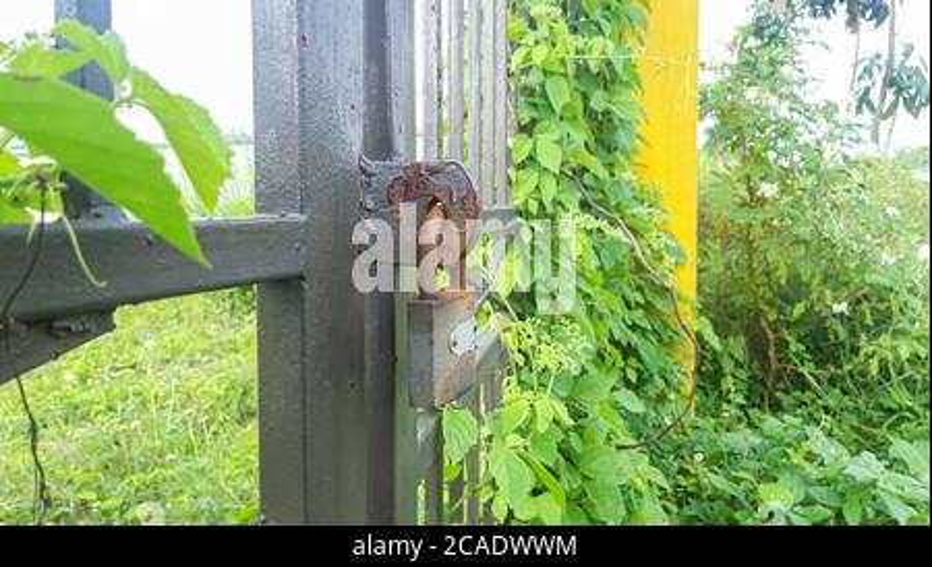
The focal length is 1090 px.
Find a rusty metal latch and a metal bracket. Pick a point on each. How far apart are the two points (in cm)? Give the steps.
Rusty metal latch: at (435, 307), depth ≈ 50.3 cm
Metal bracket: at (419, 187), depth ≈ 49.8 cm
Difference across the image ≈ 5.5 cm
Depth difference = 50.3 - 49.8 = 0.5 cm
Straight-line distance = sqrt(difference across the image^2 + depth difference^2) = sqrt(5.5^2 + 0.5^2) = 5.5 cm
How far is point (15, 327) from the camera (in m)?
0.327
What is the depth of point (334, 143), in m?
0.468
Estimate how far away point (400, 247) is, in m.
0.508
